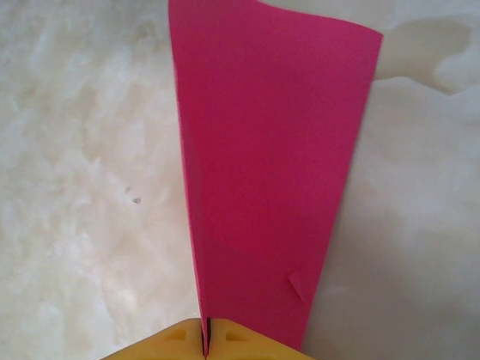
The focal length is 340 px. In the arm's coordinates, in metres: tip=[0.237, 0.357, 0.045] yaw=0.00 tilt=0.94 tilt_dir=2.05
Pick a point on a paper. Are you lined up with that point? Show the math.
Paper: pixel (275, 81)
Where the gripper would land if it went straight down: (253, 336)
Gap right in the image ≈ 0.017 m
Gap up in the image ≈ 0.102 m
Image right, in the arm's axes = (cos(yaw), sin(yaw)) = (cos(0.00), sin(0.00)) = (1.000, 0.000)
Image up, in the arm's axes = (-sin(yaw), cos(yaw)) = (0.000, 1.000)
Move = gap right × image right + gap up × image up = 0.017 × (1.000, 0.000) + 0.102 × (0.000, 1.000) = (0.017, 0.102) m
Goal = tip + move = (0.237, 0.357) + (0.017, 0.102) = (0.254, 0.459) m
Distance to move = √(0.017² + 0.102²) = 0.103 m
Lined up (within 0.02 m)? 0.103 ≥ 0.02, so no
